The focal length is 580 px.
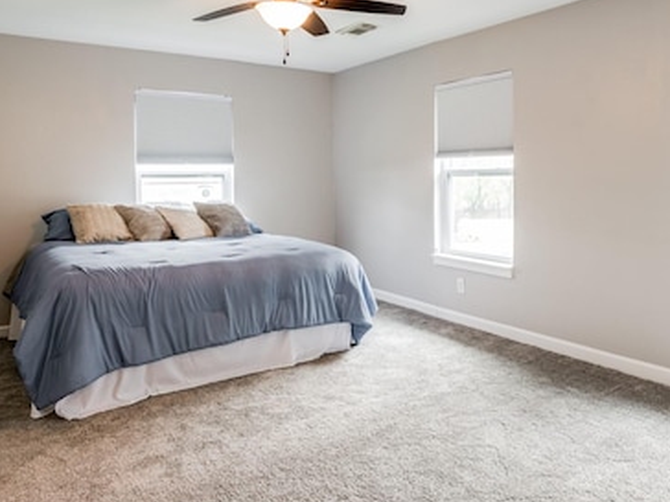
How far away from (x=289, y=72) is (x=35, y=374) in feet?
12.7

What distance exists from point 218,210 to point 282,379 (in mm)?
1966

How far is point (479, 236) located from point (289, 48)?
2.36m

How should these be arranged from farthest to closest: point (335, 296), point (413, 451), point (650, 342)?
point (335, 296) > point (650, 342) > point (413, 451)

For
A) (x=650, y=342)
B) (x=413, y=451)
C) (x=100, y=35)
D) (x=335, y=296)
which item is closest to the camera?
(x=413, y=451)

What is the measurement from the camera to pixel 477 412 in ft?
9.93

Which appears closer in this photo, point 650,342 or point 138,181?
point 650,342

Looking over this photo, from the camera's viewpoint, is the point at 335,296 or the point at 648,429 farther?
the point at 335,296

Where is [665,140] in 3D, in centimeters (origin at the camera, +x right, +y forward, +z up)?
(192, 312, 64)

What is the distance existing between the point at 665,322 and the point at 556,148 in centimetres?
134

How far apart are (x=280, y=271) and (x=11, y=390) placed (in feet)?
5.48

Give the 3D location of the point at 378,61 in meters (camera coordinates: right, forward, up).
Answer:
(0.43, 5.51, 1.84)

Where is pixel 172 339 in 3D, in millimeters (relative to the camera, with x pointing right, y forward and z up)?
(-901, 3485, -490)

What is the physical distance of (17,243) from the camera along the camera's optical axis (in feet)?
16.5

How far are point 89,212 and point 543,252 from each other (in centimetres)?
347

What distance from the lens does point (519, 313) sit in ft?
13.8

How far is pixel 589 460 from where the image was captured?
2.46 metres

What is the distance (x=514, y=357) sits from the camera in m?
3.85

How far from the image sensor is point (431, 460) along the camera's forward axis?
2.56 metres

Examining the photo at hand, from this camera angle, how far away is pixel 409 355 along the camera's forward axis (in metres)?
4.01

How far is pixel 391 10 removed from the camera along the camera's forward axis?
3.03 meters

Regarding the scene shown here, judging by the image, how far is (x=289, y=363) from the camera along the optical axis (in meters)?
3.92

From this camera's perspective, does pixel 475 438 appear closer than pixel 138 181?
Yes
